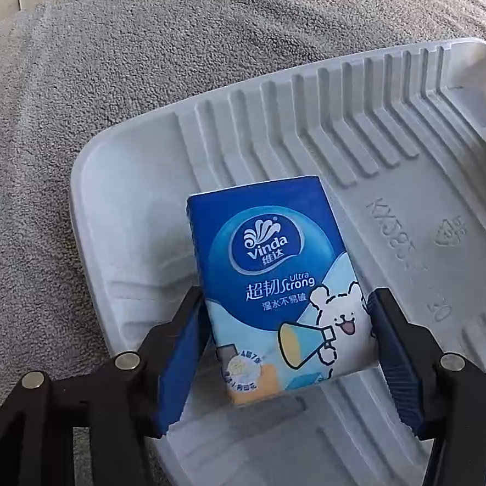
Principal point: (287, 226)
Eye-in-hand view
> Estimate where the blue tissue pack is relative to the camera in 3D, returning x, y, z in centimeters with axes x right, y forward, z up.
[-0.3, 10.4, -2.2]
